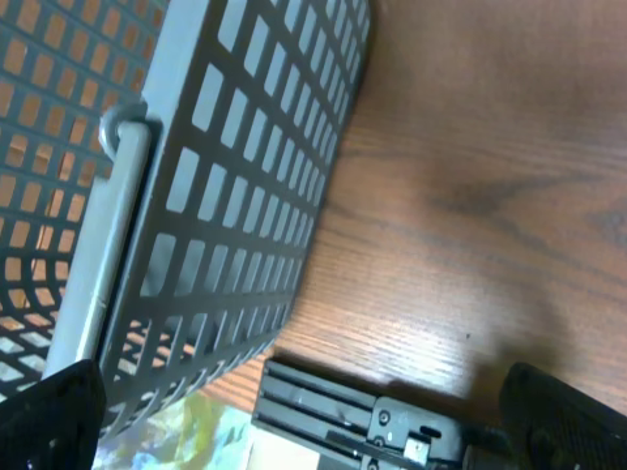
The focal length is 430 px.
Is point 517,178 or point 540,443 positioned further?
point 517,178

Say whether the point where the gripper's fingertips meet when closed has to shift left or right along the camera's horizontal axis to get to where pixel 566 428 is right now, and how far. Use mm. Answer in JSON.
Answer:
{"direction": "right", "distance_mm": 48}

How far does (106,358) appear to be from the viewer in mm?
130

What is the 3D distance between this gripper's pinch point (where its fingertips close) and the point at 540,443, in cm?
5.0

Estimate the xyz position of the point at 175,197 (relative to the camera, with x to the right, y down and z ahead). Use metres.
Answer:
(-0.050, -0.013, 0.151)

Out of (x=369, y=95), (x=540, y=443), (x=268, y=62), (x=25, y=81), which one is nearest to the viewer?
(x=540, y=443)

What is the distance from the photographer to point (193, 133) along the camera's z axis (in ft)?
0.495

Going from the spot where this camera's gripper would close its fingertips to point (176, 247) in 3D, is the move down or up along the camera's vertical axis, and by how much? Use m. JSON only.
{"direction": "up", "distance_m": 0.029}

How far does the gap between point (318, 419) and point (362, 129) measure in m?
0.257

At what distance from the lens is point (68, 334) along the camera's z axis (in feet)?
0.410

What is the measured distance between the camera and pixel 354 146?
1.295ft

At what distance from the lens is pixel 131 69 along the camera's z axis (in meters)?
0.384

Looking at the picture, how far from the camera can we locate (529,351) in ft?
1.064

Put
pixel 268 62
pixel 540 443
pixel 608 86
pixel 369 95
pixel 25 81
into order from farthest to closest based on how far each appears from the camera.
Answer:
pixel 369 95
pixel 608 86
pixel 25 81
pixel 268 62
pixel 540 443

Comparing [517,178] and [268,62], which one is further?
[517,178]

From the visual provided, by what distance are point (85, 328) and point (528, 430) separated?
118 mm

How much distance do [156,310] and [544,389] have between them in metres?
0.130

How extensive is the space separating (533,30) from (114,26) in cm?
35.4

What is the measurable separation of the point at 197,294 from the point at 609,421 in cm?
16.2

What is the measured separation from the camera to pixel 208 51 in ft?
0.478

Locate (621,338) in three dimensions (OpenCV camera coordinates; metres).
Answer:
(0.218, 0.074, 0.306)

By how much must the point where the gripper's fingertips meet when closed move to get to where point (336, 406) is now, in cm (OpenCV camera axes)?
(2.3, 10.5, 24.9)

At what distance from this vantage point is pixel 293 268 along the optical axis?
353mm

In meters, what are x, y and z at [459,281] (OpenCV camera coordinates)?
(0.118, 0.038, 0.348)

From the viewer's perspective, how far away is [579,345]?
314mm

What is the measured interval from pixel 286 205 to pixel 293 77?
87mm

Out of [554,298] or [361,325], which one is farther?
[361,325]
